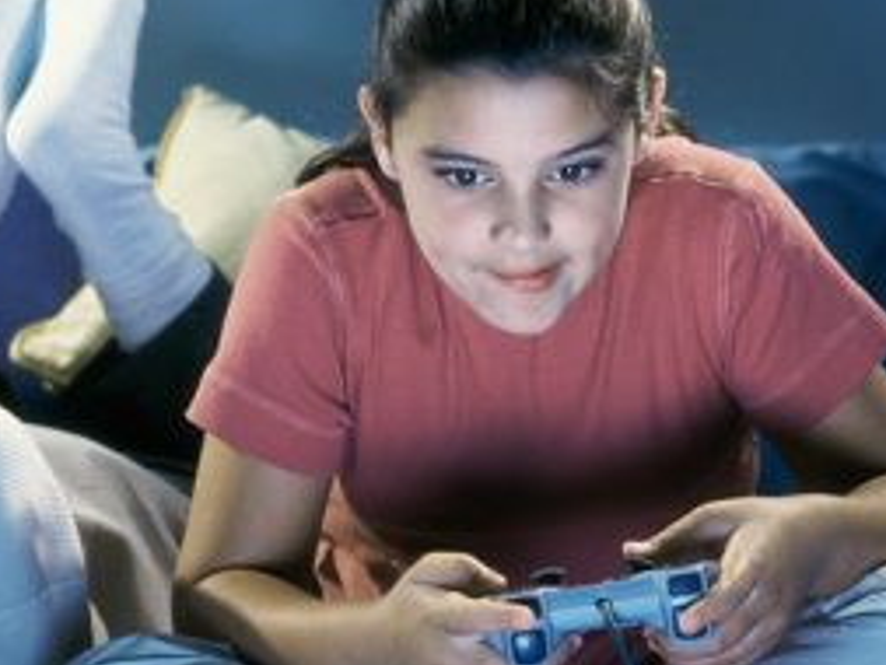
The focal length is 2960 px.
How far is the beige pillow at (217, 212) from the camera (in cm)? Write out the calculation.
Endpoints: (255, 111), (55, 390)
Actual span ≈ 31.5 cm
Apparent span = √((255 − 55)² + (390 − 111)²) = 343 px
Distance from the camera = focal length × actual span ÷ apparent span = 2960 × 31.5 ÷ 343 = 271.8 cm
